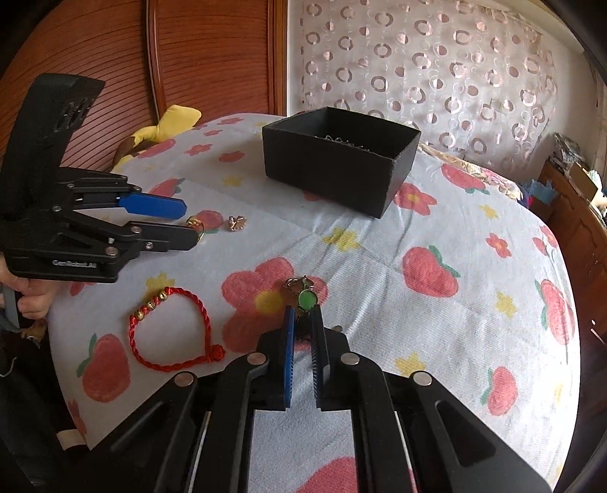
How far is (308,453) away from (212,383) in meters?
0.058

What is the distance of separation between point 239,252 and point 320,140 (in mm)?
107

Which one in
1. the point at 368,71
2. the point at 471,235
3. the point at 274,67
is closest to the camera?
the point at 471,235

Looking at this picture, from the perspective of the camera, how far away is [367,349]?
116 millimetres

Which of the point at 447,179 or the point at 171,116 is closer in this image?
the point at 447,179

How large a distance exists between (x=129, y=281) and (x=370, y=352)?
6.81 inches

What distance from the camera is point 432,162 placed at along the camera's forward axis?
286mm

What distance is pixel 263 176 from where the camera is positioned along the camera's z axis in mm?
236

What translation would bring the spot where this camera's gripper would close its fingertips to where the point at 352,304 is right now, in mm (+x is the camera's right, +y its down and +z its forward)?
(29, -7, 6)

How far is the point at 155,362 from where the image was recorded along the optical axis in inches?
4.12

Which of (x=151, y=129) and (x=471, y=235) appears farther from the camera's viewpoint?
(x=151, y=129)

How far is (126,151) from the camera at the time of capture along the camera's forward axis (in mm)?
476

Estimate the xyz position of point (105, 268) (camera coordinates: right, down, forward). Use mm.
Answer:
(-101, 7, 88)

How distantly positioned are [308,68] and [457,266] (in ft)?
7.457

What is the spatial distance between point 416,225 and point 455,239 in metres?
0.041

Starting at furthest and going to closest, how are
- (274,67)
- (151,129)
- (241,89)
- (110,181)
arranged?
(274,67) → (241,89) → (151,129) → (110,181)

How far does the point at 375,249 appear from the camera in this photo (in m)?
0.166

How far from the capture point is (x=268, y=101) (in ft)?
3.676

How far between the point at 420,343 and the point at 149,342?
161 millimetres

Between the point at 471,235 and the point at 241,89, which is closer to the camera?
the point at 471,235

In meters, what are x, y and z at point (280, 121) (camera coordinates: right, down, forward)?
(-0.022, -0.135, 0.206)

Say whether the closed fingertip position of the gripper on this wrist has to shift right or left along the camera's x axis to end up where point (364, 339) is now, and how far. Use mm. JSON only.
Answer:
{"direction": "right", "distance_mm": 33}

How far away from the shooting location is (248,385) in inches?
2.58

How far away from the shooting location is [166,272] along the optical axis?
14.8 cm

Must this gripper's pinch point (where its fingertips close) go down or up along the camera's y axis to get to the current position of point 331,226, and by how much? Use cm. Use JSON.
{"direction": "up", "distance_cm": 5.9}

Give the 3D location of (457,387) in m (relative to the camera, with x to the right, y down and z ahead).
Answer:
(0.088, 0.075, 0.095)

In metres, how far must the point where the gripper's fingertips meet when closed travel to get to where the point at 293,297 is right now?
0.016
